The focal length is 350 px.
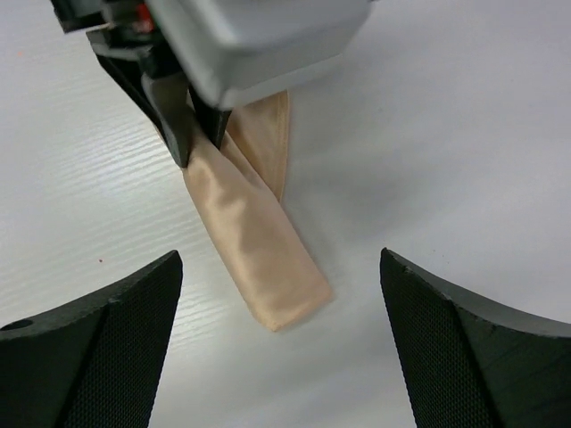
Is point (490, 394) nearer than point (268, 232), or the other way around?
point (490, 394)

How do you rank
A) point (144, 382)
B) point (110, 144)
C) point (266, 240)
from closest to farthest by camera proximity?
point (144, 382)
point (266, 240)
point (110, 144)

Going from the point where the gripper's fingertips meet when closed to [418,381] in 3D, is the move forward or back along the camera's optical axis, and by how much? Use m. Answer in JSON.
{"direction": "back", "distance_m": 0.037}

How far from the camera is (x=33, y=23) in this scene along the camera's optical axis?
0.806 ft

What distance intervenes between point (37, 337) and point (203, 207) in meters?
0.156

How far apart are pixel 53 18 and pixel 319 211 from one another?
0.235 m

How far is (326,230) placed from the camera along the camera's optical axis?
0.249m

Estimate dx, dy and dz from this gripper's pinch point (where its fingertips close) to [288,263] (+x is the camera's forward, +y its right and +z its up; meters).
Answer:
(0.080, 0.005, -0.011)

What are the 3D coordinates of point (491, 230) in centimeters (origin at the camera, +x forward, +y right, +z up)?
(25.5, 15.3, -1.2)

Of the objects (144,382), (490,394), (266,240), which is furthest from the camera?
(266,240)

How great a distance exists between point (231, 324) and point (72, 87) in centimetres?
20.1

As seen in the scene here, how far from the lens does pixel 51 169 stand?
0.241m

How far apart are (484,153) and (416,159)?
5.3cm

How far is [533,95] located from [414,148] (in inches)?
4.03

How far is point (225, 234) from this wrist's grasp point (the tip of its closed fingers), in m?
0.079

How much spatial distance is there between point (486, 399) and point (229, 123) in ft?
0.717

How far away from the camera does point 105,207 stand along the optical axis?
242 mm

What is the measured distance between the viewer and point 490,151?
25.8cm

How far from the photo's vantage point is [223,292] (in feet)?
0.797

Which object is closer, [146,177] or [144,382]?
[144,382]

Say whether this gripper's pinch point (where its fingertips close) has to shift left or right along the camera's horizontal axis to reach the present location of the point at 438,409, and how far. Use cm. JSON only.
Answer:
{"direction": "right", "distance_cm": 4.6}

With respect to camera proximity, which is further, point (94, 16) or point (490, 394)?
point (94, 16)

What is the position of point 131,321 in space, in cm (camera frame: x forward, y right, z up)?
(10.4, -4.6, -3.2)

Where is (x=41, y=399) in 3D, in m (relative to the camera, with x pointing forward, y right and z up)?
(0.066, -0.046, -0.035)

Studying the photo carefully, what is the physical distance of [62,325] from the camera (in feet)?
0.261

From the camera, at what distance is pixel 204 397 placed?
9.39 inches

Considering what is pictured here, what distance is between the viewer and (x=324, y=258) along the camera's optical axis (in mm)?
248
